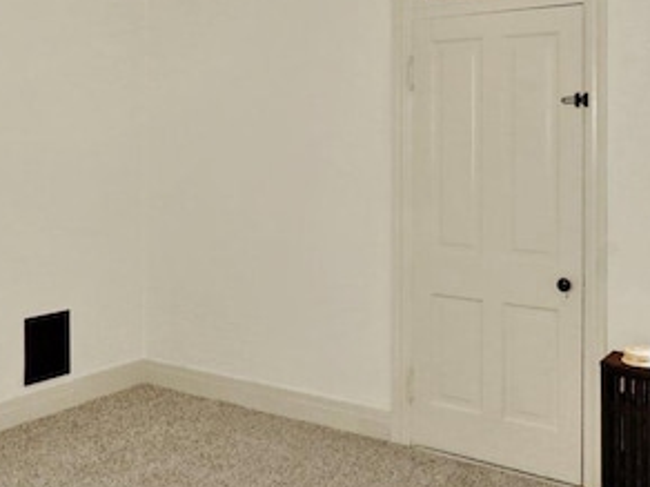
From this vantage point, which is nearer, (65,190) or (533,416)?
(533,416)

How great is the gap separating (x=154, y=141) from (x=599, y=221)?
2.77 m

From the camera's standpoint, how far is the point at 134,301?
488cm

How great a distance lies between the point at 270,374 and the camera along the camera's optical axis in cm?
438

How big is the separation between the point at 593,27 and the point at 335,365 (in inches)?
83.2

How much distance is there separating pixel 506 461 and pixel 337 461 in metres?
0.77

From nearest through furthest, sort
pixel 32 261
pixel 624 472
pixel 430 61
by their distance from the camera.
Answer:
pixel 624 472, pixel 430 61, pixel 32 261

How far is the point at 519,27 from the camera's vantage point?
330 centimetres

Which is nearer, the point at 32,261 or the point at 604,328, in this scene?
the point at 604,328

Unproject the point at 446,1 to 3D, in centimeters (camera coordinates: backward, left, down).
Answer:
(-351, -57, -113)

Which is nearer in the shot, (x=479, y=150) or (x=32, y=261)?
(x=479, y=150)

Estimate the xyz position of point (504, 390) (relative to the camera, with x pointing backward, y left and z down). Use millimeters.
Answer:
(-3526, -818, 659)

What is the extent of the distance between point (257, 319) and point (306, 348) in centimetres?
36

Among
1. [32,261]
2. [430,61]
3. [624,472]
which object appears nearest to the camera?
[624,472]

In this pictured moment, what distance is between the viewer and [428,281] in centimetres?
372

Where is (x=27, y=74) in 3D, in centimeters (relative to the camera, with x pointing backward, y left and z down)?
(-418, 155, -90)

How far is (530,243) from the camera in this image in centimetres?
339

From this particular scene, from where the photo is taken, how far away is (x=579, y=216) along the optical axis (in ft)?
10.6

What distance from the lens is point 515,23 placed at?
3310 mm

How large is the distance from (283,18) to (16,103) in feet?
4.77

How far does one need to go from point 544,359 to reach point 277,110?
75.3 inches

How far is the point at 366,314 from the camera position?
3.96m

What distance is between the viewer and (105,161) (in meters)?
4.62
